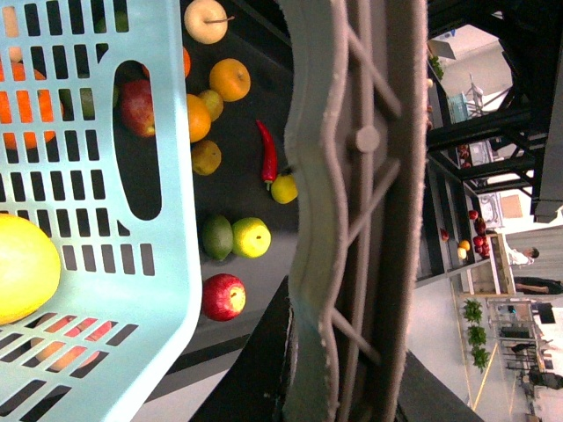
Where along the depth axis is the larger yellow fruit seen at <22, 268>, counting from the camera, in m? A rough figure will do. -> 0.22
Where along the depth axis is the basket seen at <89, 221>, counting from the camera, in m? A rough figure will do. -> 0.24
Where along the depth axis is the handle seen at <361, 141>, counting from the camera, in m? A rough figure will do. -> 0.06
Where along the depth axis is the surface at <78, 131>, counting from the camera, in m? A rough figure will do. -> 0.23
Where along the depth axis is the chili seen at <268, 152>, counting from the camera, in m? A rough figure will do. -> 0.79
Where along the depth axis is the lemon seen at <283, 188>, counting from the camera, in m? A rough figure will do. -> 0.76
